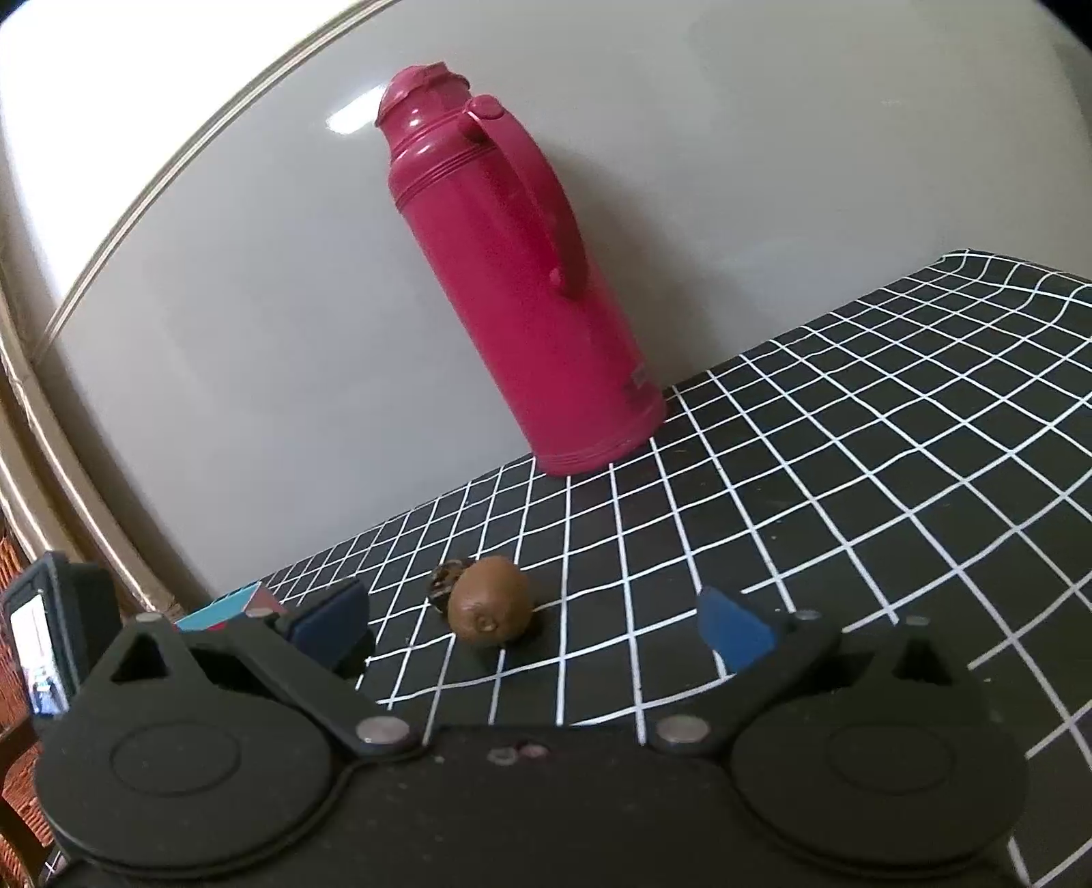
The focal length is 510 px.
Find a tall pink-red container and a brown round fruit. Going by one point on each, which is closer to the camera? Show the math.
Tall pink-red container: at (486, 211), depth ≈ 35.2 cm
Brown round fruit: at (491, 608), depth ≈ 26.3 cm
Depths: 26.3 < 35.2
Closer to the camera: brown round fruit
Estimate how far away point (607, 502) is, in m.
0.37
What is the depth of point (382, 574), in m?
0.45
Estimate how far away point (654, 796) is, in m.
0.04
